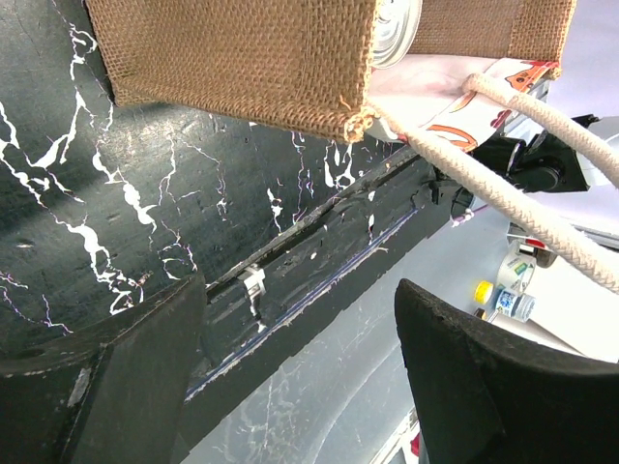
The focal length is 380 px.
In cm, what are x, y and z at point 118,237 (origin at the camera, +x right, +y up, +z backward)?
(-11.0, -0.2, -22.5)

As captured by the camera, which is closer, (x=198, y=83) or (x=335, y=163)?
(x=198, y=83)

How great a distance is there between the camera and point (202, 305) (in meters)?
0.144

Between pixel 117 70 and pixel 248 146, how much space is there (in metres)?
0.099

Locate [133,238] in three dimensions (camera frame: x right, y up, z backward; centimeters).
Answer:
(-10.4, -0.2, -23.2)

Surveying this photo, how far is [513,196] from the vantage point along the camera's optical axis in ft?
0.400

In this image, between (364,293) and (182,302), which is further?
(364,293)

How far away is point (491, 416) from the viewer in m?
0.070

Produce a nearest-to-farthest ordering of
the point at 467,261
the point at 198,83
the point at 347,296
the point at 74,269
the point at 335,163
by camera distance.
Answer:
the point at 198,83 < the point at 74,269 < the point at 335,163 < the point at 347,296 < the point at 467,261

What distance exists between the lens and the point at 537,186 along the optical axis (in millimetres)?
471

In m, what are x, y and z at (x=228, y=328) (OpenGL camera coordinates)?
(-0.061, -0.078, -0.314)

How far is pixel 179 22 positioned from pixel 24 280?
153 mm

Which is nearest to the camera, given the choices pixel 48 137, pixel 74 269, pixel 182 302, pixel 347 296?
pixel 182 302

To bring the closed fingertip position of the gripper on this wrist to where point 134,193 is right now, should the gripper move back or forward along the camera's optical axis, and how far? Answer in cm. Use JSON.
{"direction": "forward", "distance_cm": 7.5}

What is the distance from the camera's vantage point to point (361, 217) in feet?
1.318

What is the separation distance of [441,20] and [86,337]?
0.291 m

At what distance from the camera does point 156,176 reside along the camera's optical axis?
23.0 cm

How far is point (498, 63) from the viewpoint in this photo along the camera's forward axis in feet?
0.749

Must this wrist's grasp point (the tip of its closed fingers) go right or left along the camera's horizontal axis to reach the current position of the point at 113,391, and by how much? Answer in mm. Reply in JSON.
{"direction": "left", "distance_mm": 37}

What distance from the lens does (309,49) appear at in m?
0.115

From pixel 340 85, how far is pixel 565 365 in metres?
0.087

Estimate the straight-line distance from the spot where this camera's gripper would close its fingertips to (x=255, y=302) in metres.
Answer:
0.186

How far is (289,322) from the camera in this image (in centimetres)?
36.5

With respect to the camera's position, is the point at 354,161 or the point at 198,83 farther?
the point at 354,161

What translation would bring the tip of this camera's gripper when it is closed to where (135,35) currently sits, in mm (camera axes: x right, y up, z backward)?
(-76, 112, -25)
